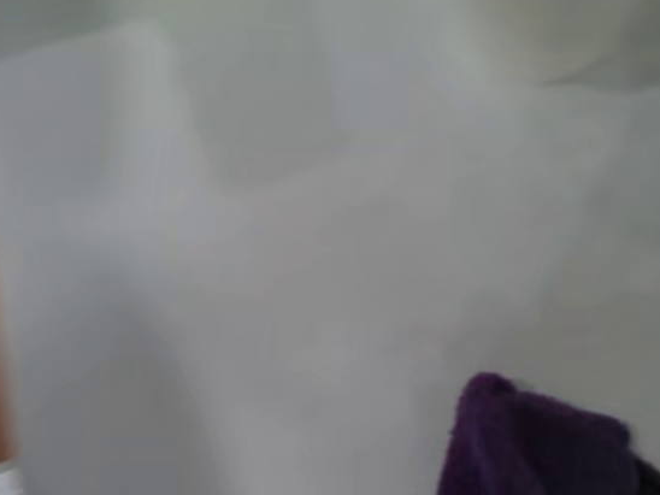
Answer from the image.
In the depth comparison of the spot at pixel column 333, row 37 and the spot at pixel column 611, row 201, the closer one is the spot at pixel column 611, row 201.
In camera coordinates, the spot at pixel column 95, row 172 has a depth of 26.8 centimeters.
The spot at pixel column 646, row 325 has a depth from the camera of 21.5 centimeters.
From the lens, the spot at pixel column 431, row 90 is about 24.9 centimeters away.
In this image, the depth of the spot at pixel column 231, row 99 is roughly 26.3 centimeters.
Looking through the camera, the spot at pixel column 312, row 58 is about 26.1 centimeters away.
